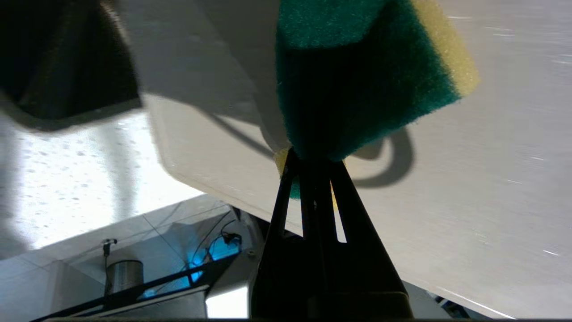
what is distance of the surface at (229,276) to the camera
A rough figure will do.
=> approx. 14 inches
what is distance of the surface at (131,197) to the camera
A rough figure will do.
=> approx. 9 inches
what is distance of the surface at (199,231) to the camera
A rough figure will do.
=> approx. 66 inches
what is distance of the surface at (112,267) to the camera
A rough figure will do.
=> approx. 62 inches
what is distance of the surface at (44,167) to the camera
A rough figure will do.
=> approx. 8 inches
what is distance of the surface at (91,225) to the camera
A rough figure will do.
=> approx. 10 inches
